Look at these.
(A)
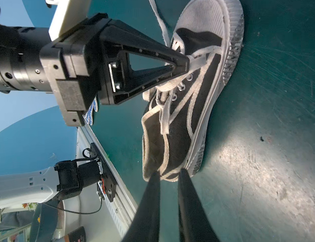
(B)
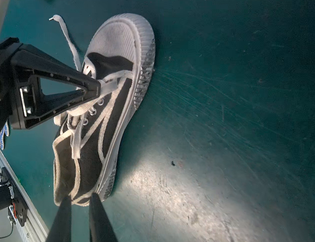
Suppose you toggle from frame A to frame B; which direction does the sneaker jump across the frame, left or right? left
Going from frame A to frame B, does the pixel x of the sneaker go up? no
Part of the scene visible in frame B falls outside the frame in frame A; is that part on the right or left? right
